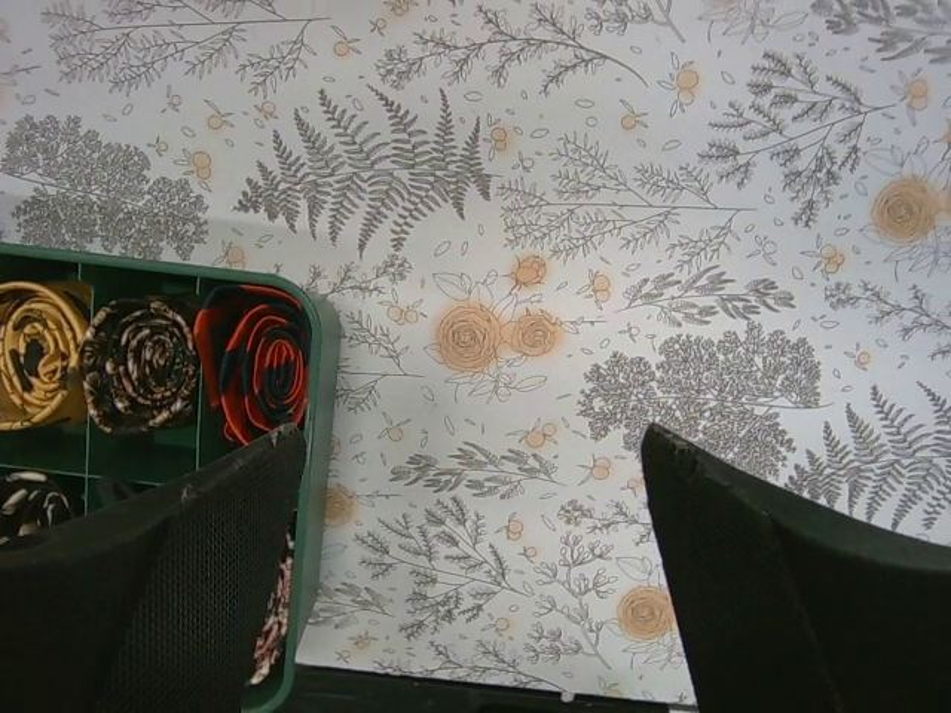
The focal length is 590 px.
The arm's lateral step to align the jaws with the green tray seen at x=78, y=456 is 23 cm to the left.
